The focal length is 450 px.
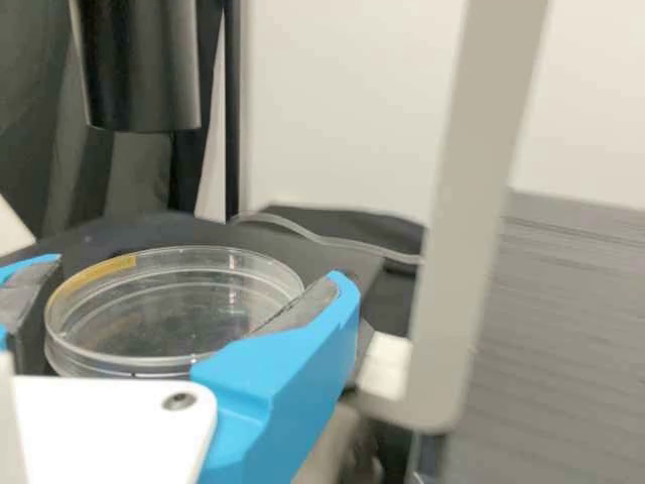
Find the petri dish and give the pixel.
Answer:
(171, 308)

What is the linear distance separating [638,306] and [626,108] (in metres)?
0.593

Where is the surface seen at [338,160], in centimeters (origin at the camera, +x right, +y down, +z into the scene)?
(3.3, -16.9, 95.1)

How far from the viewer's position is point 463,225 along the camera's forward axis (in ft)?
0.481

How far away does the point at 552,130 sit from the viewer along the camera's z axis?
80.1 cm

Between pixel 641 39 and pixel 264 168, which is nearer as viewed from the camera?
pixel 641 39

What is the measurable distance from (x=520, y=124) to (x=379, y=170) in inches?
31.77

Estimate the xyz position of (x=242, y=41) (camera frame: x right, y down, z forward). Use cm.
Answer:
(-16.3, -40.8, 93.3)

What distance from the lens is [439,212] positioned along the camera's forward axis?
14.7cm

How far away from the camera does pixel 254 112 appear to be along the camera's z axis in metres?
0.976

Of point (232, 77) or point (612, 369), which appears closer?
point (612, 369)

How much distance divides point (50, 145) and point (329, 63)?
0.522m

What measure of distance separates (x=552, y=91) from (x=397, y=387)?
2.547ft

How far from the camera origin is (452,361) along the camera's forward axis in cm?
16.3

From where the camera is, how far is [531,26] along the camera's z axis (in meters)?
0.123

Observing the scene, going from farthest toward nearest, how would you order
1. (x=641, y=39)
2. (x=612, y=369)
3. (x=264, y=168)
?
1. (x=264, y=168)
2. (x=641, y=39)
3. (x=612, y=369)

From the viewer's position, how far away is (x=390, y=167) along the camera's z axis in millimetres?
919

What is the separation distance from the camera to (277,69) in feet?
3.041
